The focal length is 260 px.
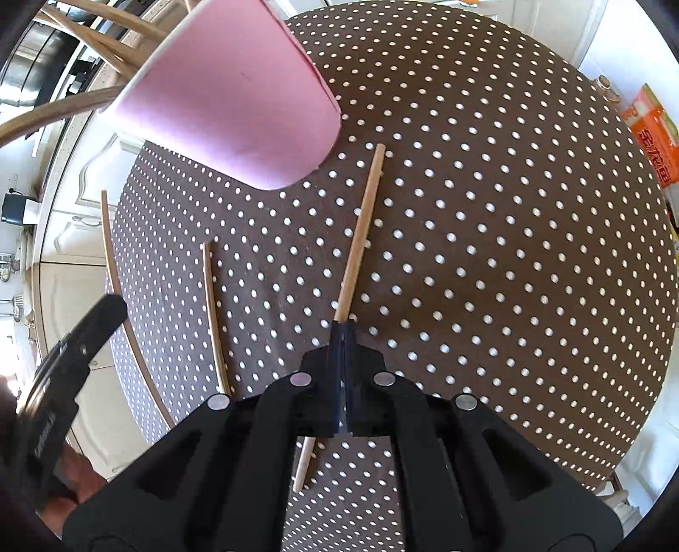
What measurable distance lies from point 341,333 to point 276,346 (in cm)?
6.4

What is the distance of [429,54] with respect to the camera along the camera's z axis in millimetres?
131

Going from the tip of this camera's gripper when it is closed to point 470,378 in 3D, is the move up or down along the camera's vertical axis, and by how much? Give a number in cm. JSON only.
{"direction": "down", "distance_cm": 2.6}

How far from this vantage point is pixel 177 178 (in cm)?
20.0

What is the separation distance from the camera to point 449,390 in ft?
0.404

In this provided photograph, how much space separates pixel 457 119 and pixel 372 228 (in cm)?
8.4

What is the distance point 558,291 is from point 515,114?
0.107 meters

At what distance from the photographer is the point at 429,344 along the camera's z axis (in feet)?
0.421

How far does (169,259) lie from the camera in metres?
0.196

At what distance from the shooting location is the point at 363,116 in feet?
0.476

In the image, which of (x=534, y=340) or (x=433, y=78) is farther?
(x=433, y=78)

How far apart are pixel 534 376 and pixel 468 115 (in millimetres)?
156

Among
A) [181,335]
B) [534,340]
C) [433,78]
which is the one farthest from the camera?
[181,335]

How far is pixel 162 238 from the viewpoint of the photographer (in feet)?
0.662

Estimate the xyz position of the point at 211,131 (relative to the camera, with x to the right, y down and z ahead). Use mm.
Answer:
(-59, -60, 98)

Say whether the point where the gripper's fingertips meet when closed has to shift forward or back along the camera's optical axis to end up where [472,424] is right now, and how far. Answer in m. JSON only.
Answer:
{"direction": "back", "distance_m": 0.075}

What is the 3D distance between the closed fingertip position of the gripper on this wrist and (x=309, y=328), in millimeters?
29

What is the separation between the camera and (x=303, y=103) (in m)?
0.117

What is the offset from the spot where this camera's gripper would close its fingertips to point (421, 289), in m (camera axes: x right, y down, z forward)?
(0.040, -0.022, 0.002)

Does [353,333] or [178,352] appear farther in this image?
[178,352]

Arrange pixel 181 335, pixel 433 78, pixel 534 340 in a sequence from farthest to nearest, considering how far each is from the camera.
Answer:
pixel 181 335 → pixel 433 78 → pixel 534 340

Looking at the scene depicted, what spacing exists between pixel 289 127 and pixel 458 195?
0.096 m

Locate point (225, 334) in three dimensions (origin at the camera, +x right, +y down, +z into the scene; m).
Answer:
(-0.083, 0.052, 0.171)

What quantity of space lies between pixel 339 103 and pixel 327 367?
0.509 ft

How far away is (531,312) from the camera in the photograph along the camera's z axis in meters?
0.111

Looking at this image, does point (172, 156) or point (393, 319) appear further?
point (172, 156)

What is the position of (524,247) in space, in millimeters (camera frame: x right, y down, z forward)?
(97, -8, 114)
